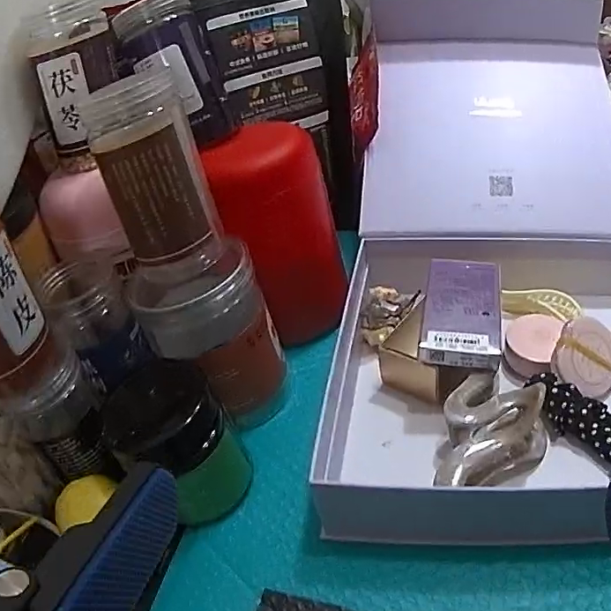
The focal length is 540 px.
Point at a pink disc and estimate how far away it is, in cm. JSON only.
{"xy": [591, 366], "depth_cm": 34.2}
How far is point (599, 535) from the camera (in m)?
0.27
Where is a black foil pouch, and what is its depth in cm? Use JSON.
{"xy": [274, 62], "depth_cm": 40.5}
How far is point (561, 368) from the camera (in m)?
0.34
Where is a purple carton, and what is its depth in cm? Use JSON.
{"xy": [463, 304], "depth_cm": 34.9}
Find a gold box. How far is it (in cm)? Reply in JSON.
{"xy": [414, 370], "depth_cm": 34.2}
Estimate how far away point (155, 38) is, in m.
0.31
